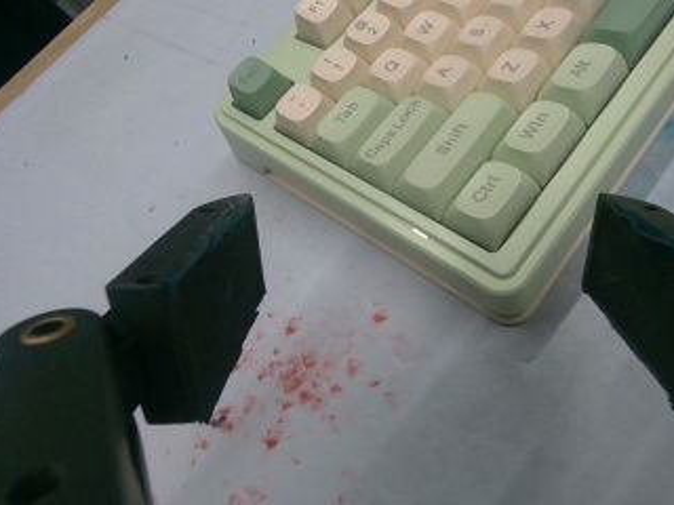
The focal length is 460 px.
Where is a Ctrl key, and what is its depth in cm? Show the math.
Pixel: (498, 194)
Edges: (468, 236), (516, 169)
Size in pixels = sqrt((516 - 468)^2 + (236 - 169)^2) = 82 px
True size: about 2.2 cm
Depth = focal length * true size / size in pixels = 460 * 2.2 / 82 = 12.3 cm
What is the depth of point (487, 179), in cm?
12.3
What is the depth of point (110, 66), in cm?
29.2
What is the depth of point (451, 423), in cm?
12.6
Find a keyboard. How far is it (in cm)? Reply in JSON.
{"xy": [447, 116], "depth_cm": 14.2}
